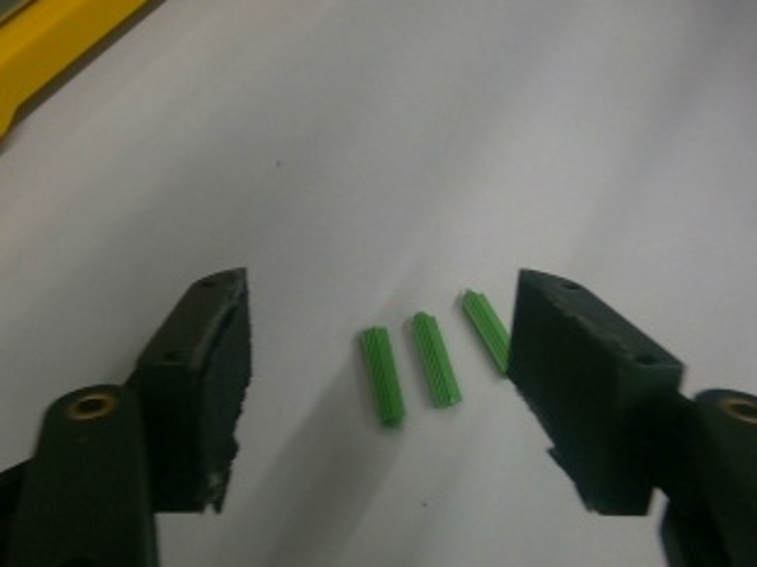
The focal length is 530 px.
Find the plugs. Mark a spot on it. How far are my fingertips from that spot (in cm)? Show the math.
Where the fingertips would meet: pixel (381, 310), depth ≈ 11.4 cm
Plugs: pixel (434, 356), depth ≈ 14.4 cm
Forward = object depth - fingertip depth = 14.4 - 11.4 = 3.0 cm
Right of the fingertips ≈ 1.7 cm
Down from the fingertips ≈ 1.5 cm
Total distance = √(forward² + right² + down²) = √(3.0² + 1.7² + 1.5²) = 3.8 cm
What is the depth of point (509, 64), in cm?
19.3
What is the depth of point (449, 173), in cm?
17.2
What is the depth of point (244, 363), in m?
0.10
